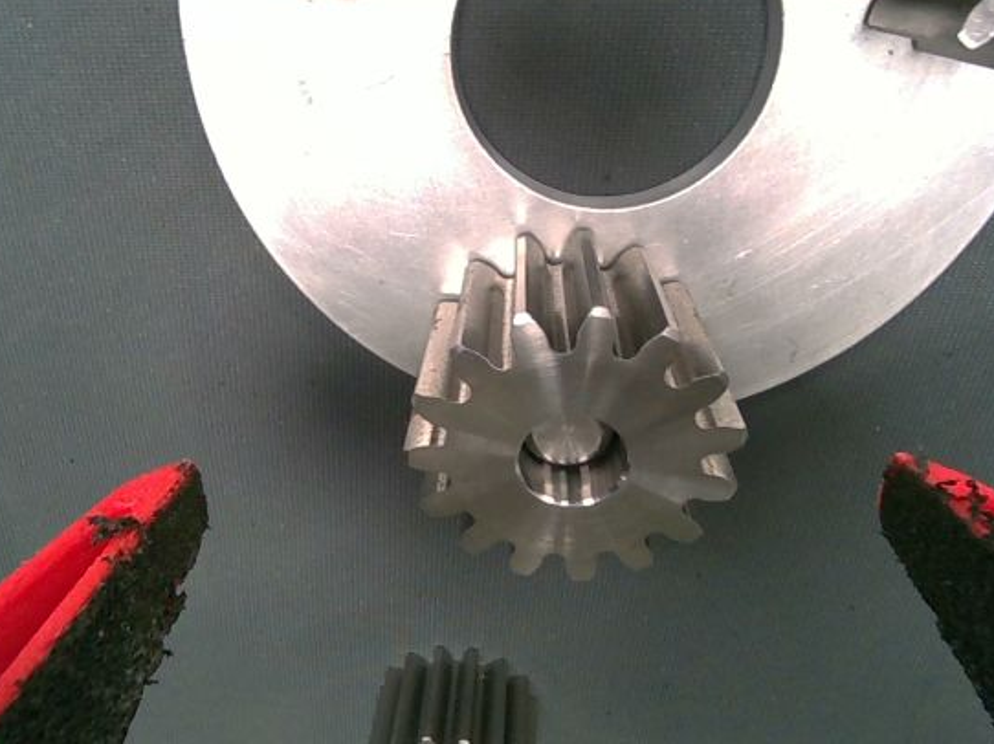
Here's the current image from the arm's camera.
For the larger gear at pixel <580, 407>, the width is 0.048m.
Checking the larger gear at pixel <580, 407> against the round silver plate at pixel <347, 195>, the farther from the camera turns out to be the round silver plate.
